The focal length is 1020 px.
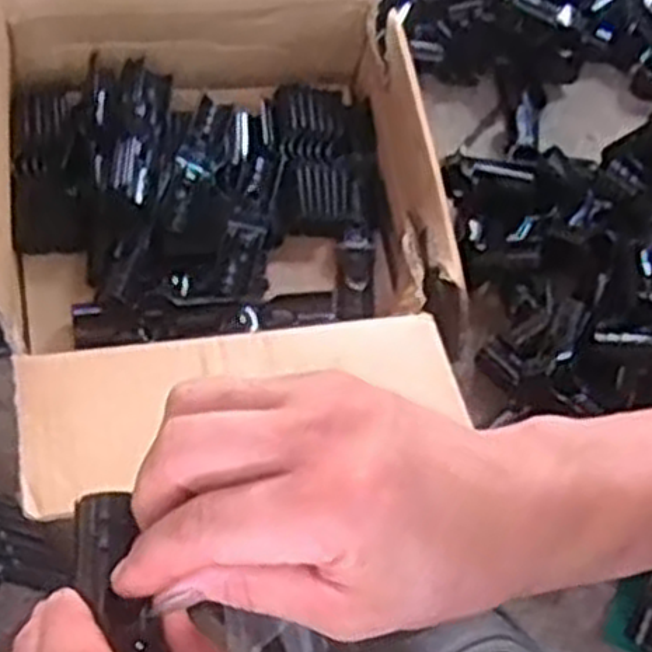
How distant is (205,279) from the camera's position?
32.42 inches

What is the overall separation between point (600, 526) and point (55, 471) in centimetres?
38.9

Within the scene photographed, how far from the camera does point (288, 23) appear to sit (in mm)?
883

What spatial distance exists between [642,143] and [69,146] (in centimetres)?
48.7

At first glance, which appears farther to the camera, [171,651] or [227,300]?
[227,300]

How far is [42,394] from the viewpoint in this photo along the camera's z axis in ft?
2.233

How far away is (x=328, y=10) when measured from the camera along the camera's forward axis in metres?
0.884

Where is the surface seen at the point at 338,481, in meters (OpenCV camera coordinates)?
(0.004, 0.045, 0.295)

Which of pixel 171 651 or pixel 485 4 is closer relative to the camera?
pixel 171 651

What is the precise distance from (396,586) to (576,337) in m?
0.512

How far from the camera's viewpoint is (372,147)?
3.026 feet

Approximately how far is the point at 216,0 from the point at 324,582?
0.639m

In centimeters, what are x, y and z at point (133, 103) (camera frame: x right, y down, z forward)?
(-15.8, -18.1, 84.9)

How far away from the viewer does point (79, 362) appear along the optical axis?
705mm

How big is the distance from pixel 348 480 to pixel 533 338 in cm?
53.2

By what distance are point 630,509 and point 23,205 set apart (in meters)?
0.618

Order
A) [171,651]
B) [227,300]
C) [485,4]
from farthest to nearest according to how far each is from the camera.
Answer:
[485,4]
[227,300]
[171,651]

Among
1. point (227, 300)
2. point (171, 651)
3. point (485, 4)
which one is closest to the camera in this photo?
point (171, 651)

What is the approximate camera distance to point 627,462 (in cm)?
35.0

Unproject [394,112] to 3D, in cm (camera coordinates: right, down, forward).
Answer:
(5.6, -17.7, 88.8)

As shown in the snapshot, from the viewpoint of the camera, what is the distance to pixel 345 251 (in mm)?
865

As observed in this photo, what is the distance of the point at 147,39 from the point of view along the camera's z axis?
2.835ft
